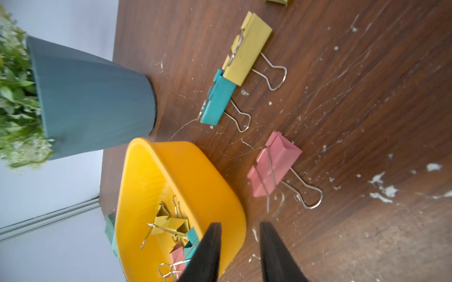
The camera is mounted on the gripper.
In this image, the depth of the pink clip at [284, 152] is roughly 0.126 m.
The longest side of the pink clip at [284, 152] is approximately 0.059 m.
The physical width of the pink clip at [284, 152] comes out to 0.028 m.
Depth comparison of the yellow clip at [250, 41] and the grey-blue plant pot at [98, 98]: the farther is the grey-blue plant pot.
